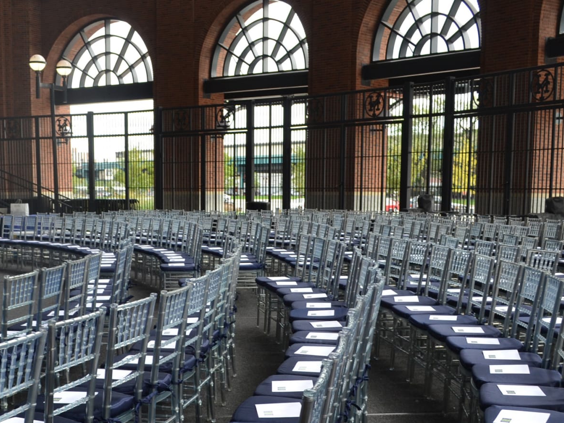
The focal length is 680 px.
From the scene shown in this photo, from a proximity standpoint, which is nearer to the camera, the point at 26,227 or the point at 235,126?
the point at 26,227

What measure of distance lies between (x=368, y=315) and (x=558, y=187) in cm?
1524

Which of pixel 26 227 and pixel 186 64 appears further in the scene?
pixel 186 64

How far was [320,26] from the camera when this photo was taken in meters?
20.0

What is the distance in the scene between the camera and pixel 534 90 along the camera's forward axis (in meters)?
16.3

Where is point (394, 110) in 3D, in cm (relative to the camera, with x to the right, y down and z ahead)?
(346, -312, 2129)

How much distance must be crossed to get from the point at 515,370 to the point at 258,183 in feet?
53.7

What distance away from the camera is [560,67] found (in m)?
15.7

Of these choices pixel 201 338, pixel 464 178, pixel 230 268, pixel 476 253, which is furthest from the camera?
pixel 464 178

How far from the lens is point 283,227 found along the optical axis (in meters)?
11.7

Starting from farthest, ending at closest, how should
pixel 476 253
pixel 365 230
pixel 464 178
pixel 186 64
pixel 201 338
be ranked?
pixel 186 64, pixel 464 178, pixel 365 230, pixel 476 253, pixel 201 338

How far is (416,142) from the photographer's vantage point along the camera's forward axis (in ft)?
58.7

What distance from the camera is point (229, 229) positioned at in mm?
11215

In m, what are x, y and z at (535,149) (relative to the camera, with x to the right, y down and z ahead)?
(5.89, -1.46, 16.33)

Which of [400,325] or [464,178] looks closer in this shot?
[400,325]

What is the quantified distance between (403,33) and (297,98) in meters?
3.65

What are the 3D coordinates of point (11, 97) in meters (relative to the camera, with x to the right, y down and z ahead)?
(-9.60, -4.03, 23.24)

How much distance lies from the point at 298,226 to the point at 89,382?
813 centimetres

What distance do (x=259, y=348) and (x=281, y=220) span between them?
5.46m

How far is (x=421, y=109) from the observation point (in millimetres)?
17853

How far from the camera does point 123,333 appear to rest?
11.5 feet

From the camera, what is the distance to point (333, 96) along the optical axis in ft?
59.6

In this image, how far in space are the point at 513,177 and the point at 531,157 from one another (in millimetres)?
831
